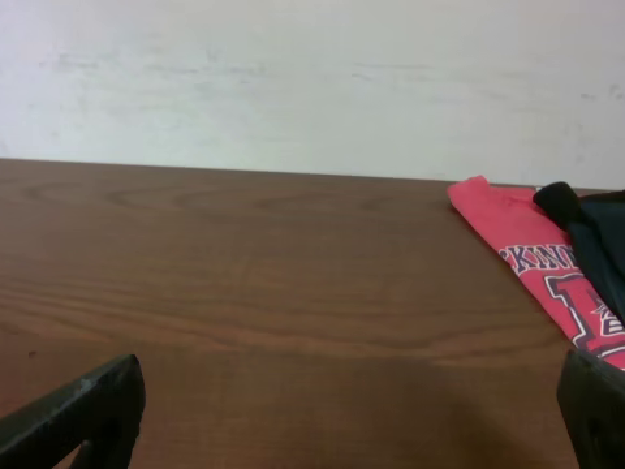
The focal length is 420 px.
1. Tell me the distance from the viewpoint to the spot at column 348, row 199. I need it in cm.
54.7 cm
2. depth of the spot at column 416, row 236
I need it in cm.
46.9 cm
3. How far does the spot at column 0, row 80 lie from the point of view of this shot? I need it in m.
0.615 m
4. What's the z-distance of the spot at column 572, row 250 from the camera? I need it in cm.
42.1 cm
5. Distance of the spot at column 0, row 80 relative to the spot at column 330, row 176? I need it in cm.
47.3 cm
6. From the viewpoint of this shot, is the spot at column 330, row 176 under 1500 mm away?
yes
